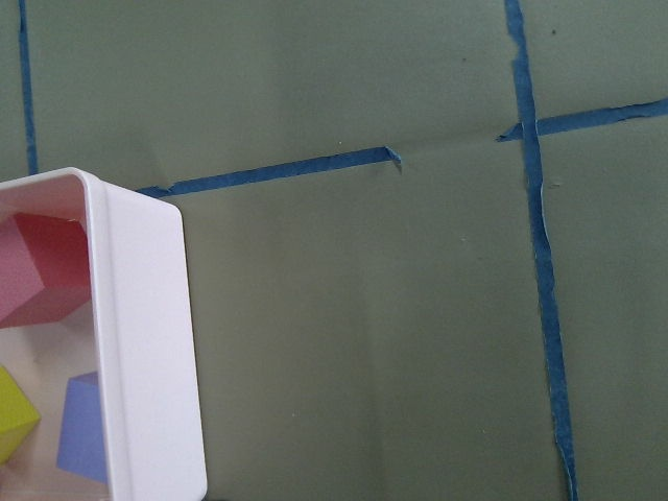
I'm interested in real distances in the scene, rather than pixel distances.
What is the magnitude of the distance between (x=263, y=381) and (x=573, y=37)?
307 millimetres

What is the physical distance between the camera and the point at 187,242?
14.59 inches

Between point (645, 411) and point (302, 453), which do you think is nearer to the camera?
point (645, 411)

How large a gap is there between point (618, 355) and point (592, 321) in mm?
24

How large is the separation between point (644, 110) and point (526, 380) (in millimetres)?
177

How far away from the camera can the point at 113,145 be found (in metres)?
0.393

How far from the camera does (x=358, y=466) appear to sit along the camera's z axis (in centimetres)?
33.0

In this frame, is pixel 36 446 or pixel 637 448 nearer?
pixel 637 448

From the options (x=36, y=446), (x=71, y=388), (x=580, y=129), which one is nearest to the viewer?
(x=580, y=129)

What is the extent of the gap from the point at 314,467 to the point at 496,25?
32.1cm

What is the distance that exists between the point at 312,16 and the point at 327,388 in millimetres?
265

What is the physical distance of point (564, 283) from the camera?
0.296 m

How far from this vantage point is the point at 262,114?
13.99 inches

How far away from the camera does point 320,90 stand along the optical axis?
13.49 inches

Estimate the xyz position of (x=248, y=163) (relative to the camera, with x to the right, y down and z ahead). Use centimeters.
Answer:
(-6.4, -6.4, 35.8)

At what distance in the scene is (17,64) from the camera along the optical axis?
0.424 m

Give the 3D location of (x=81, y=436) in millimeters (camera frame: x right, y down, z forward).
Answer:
(-167, 124, 318)

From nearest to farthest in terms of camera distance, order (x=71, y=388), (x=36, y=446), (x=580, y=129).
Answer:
1. (x=580, y=129)
2. (x=71, y=388)
3. (x=36, y=446)

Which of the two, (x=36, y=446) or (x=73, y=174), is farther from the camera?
(x=36, y=446)

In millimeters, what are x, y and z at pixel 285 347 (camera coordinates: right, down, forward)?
(-36, 70, 347)

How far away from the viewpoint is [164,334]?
0.327 meters

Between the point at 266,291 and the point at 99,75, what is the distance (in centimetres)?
23.1

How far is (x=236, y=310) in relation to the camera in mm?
358
